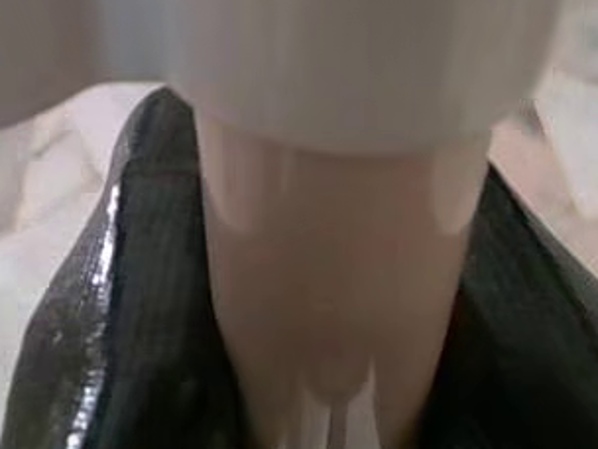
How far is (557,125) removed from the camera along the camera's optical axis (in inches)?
36.54

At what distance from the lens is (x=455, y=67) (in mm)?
75

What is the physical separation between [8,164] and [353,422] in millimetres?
984

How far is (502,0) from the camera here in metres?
0.073

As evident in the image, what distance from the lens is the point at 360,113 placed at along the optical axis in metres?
0.075

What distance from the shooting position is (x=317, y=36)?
0.226 feet

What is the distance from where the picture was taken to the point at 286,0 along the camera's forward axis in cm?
6.7

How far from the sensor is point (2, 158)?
97.9cm

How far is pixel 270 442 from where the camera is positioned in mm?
65

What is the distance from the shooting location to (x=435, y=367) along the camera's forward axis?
69 mm

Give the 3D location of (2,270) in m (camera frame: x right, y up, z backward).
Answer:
(-0.337, -0.053, -0.879)

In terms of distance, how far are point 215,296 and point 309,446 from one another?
1.4 centimetres

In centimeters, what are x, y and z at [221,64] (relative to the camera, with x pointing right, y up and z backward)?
(-0.7, 1.5, -7.2)

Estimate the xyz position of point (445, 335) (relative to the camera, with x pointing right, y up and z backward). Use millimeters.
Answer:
(12, -9, -69)
